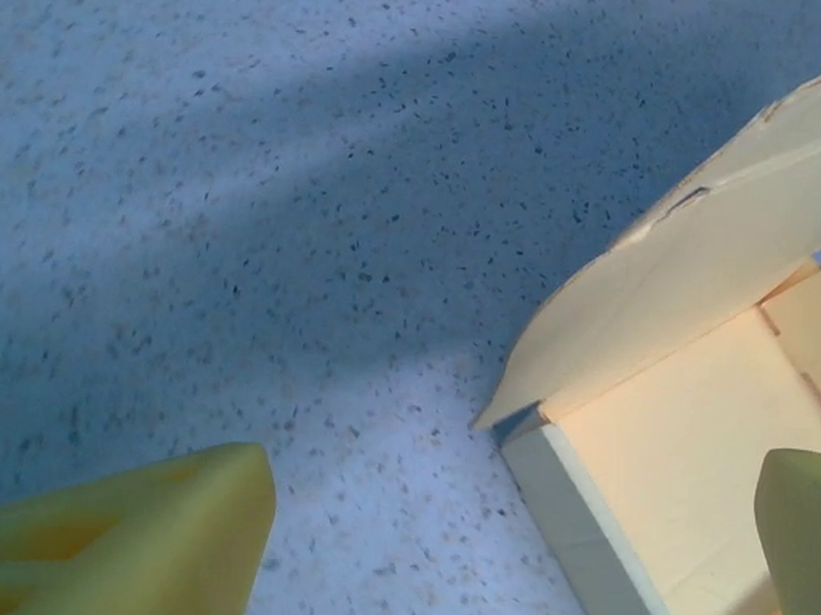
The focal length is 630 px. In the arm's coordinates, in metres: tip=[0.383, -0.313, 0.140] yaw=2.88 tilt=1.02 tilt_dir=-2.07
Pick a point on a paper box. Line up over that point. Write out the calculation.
Paper box: at (703, 348)
Going straight down, the gripper lands at: (374, 538)
Error right in the picture ~ 0.133 m
Error up in the picture ~ 0.080 m
Picture right, in the arm's axes = (cos(yaw), sin(yaw)) = (cos(2.88), sin(2.88)) = (-0.966, 0.259)
Picture up, in the arm's axes = (-sin(yaw), cos(yaw)) = (-0.259, -0.966)
Move = error right * picture right + error up * picture up = 0.133 * (-0.966, 0.259) + 0.080 * (-0.259, -0.966) = (-0.149, -0.043) m
Goal = tip + move = (0.383, -0.313) + (-0.149, -0.043) = (0.234, -0.356) m
Distance to move = sqrt((-0.149)**2 + (-0.043)**2) = 0.155 m
Lined up before the move (within 0.02 m)? 0.155 >= 0.02, so no
